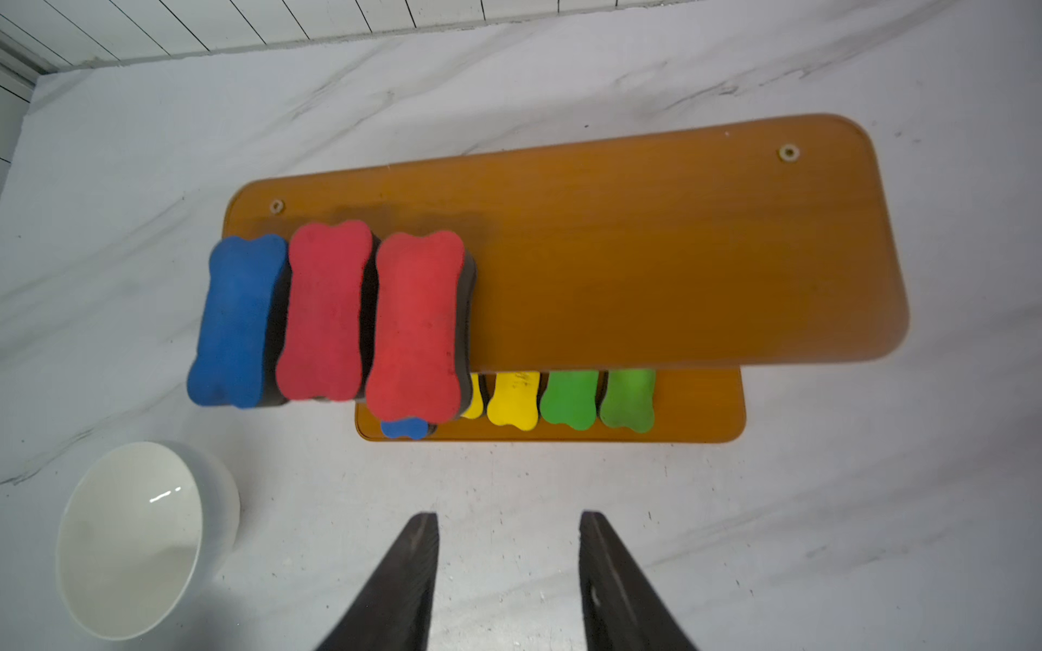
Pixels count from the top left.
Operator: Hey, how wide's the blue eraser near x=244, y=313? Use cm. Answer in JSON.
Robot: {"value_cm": 3.7}
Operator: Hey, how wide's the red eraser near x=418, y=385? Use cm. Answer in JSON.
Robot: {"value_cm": 3.7}
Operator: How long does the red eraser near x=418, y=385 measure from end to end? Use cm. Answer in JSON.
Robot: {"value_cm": 6.8}
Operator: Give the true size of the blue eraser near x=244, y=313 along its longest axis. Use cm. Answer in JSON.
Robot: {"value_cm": 6.9}
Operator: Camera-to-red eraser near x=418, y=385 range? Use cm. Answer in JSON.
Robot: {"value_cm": 14.0}
